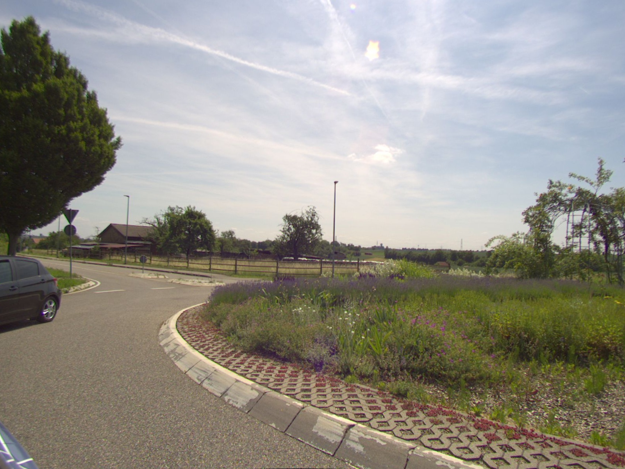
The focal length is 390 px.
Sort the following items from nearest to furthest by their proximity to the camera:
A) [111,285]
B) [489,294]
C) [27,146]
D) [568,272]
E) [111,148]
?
[489,294]
[568,272]
[27,146]
[111,148]
[111,285]

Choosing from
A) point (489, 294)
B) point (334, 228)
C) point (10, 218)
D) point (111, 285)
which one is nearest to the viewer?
point (489, 294)

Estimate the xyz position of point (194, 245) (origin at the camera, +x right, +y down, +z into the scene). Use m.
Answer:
(-16.98, 1.58, 55.46)

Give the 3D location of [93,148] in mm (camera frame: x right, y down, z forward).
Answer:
(-9456, -3599, 16529)

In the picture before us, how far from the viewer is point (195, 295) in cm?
1726

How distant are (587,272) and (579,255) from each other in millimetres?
514

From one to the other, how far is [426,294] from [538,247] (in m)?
5.82

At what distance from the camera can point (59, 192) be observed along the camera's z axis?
1643cm

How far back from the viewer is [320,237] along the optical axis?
52.0m

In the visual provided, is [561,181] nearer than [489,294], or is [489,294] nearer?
[489,294]

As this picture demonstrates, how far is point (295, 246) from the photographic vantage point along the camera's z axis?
52.8 metres

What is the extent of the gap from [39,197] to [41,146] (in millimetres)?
2138

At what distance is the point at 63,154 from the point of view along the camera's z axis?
1570 cm

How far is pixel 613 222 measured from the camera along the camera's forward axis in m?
11.8

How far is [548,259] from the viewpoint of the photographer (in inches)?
415

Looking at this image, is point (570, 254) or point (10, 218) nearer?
point (570, 254)

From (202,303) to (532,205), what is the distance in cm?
1097

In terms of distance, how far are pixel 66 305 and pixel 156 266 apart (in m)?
35.9

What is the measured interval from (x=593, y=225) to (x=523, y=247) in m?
4.26

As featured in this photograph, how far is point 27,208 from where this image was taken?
16.1 m

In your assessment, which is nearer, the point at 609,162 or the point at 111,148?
the point at 609,162

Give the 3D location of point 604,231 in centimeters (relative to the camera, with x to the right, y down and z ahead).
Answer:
(868, -8, 1187)

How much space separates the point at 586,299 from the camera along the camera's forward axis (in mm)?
6463
